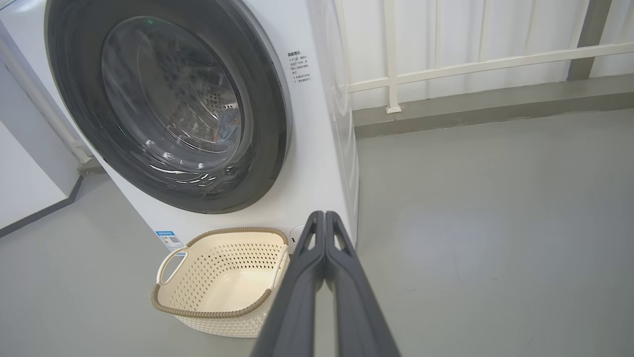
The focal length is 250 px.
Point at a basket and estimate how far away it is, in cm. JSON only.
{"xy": [216, 293], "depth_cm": 62.9}
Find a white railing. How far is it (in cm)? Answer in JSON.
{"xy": [448, 71], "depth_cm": 111.6}
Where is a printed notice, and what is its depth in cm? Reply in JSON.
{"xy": [298, 60], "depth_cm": 37.6}
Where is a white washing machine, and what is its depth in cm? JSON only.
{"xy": [184, 117], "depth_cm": 56.5}
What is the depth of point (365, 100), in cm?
126.7
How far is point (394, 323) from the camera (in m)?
0.46
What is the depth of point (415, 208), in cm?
72.3
